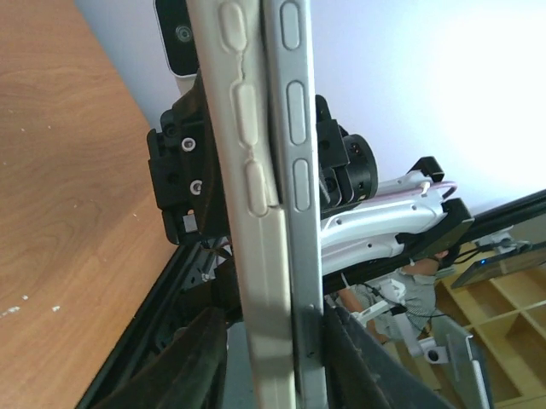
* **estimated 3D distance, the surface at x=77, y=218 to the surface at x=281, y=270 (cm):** 40
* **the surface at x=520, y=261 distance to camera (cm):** 65
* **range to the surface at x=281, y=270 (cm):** 8
